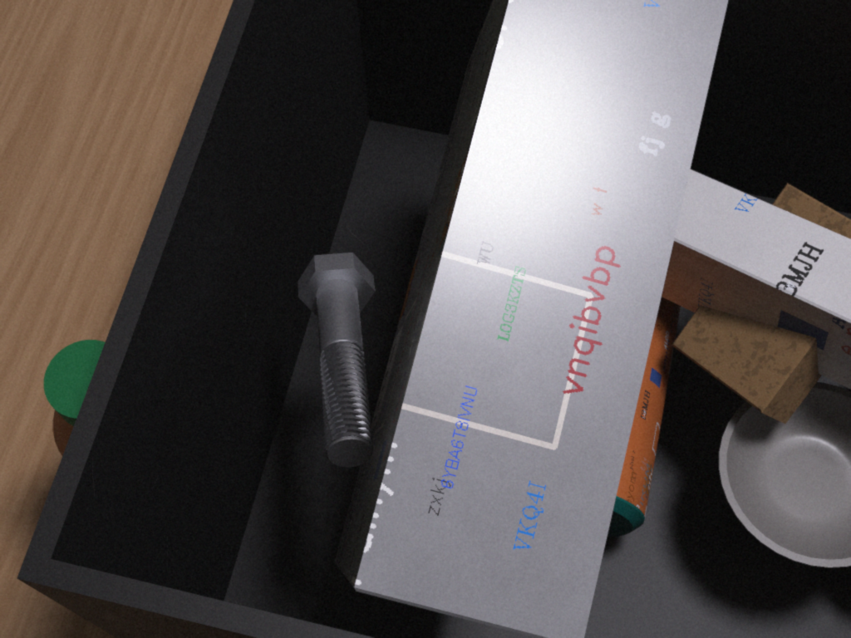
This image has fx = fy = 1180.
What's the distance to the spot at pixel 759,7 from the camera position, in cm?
47.6
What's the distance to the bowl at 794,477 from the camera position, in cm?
48.7
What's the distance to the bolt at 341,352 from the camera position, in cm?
41.1
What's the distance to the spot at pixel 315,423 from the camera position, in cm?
55.6
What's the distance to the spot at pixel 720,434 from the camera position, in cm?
55.1
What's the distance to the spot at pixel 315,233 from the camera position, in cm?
55.1
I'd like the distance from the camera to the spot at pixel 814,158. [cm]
56.0
